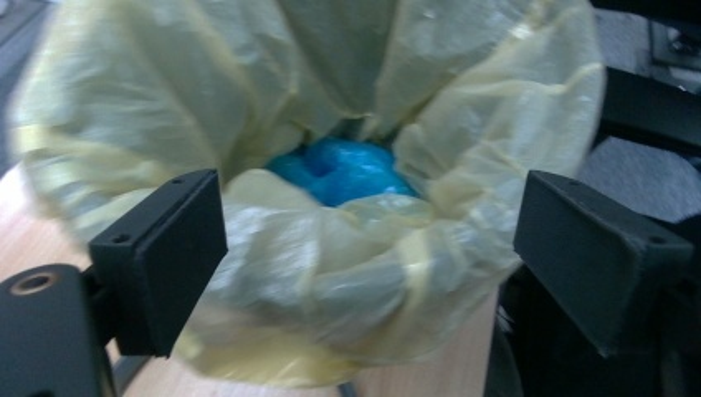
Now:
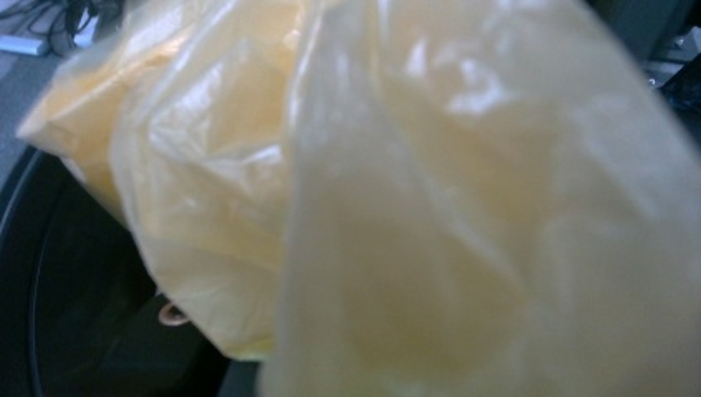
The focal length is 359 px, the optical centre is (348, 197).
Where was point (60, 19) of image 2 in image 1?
out of view
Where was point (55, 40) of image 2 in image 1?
out of view
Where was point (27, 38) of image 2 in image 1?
out of view
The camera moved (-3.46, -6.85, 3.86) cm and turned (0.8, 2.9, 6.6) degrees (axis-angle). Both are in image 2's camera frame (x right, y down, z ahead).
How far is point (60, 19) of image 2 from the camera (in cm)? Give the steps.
Match in image 1: out of view, so can't triangulate
Estimated depth ≈ 149.6 cm
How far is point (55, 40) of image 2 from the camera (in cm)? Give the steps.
Match in image 1: out of view, so can't triangulate
Estimated depth ≈ 143.9 cm
